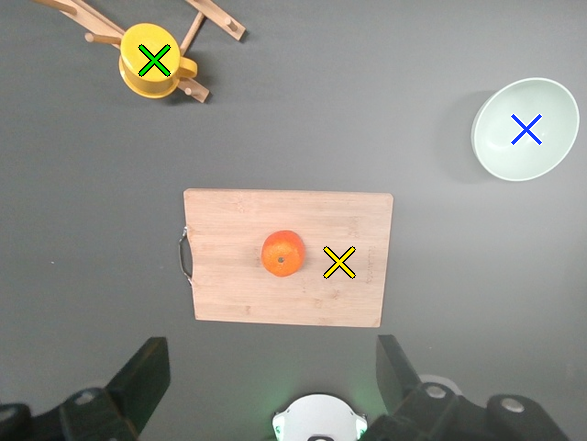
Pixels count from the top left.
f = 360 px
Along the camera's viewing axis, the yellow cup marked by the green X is 422 mm out.
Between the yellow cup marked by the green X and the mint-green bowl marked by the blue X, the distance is 516 mm.
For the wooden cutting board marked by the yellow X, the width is 327 mm.
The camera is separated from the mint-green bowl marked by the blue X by 514 mm.
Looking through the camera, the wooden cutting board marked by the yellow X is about 590 mm away.
